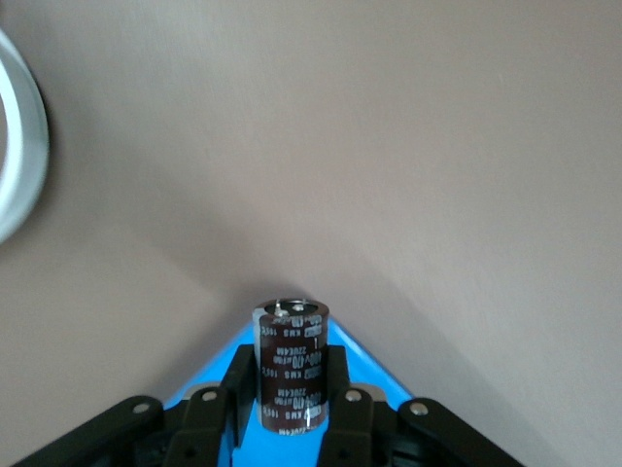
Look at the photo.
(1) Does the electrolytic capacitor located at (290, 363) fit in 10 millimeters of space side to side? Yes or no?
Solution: No
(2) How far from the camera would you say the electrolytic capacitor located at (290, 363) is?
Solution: 139 millimeters, roughly.
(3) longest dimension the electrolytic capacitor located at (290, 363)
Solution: 52 millimeters.
